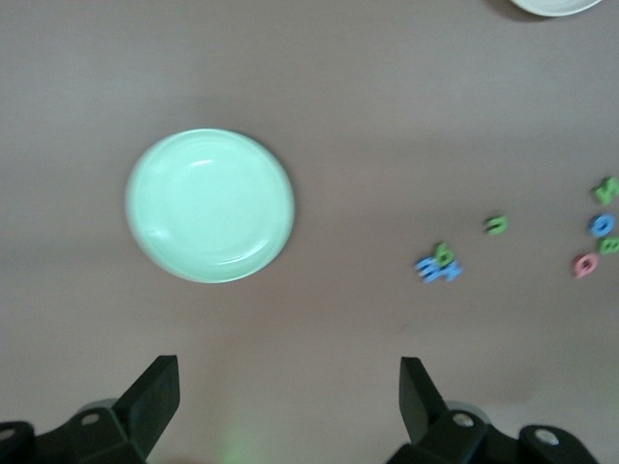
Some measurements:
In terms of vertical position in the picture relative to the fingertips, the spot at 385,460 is further down.
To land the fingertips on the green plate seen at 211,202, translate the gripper 12.3 cm to the left, 7.7 cm up and 33.5 cm forward.
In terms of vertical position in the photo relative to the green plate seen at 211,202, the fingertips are further down.
